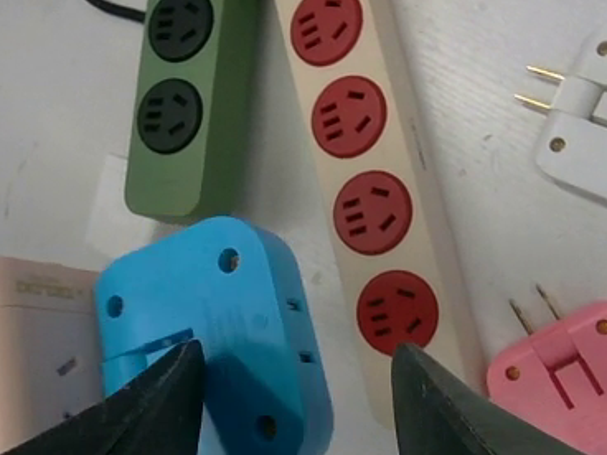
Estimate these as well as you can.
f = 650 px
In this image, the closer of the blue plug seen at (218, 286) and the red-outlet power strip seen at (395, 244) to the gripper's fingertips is the blue plug.
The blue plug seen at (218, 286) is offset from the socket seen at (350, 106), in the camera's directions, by 4 centimeters to the left, 8 centimeters down and 13 centimeters back.
